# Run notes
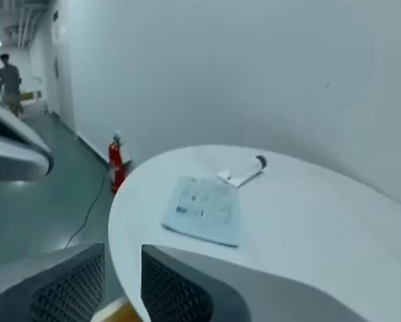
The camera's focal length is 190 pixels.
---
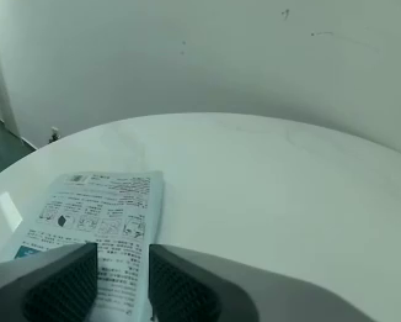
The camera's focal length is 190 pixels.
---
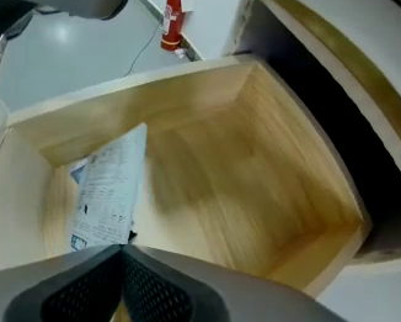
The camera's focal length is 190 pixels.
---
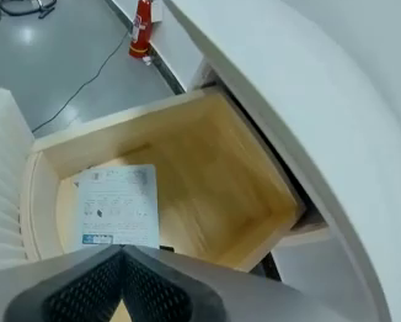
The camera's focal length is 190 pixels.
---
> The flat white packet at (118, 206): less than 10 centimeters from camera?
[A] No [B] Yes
A
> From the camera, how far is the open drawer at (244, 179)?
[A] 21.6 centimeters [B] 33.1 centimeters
B
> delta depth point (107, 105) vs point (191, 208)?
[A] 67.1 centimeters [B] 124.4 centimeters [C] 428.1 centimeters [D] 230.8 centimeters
A
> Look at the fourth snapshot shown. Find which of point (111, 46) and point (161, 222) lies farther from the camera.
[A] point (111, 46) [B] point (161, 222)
A
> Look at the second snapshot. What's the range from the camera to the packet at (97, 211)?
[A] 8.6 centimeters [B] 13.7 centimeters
B
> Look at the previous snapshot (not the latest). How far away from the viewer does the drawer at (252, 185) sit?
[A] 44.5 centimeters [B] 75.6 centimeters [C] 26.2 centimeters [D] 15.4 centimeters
C
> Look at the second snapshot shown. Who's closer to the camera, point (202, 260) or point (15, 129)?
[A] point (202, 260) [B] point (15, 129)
A
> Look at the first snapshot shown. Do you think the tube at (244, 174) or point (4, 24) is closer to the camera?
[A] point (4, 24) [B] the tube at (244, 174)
B
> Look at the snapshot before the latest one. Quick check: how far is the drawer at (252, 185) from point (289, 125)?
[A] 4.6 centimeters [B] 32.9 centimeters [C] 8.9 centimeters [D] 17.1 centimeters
C
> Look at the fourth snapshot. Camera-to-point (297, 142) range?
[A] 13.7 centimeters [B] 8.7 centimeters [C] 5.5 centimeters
B
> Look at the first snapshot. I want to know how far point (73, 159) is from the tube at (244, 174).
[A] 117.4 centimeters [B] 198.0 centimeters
B
